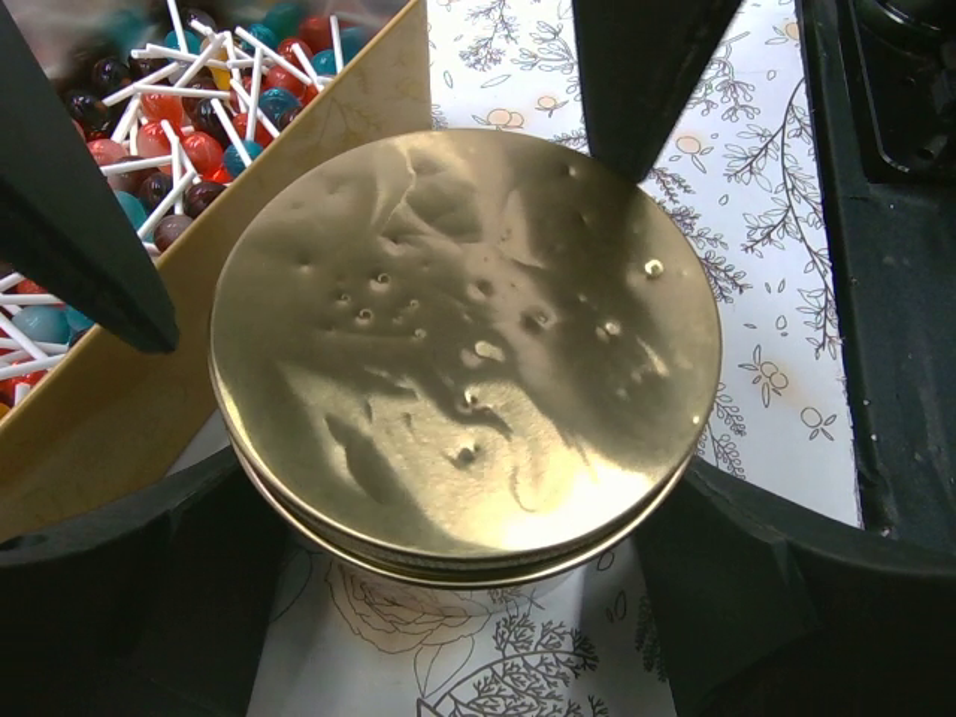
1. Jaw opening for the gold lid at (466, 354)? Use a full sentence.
The breadth of the gold lid at (466, 354) is about 7.8cm.
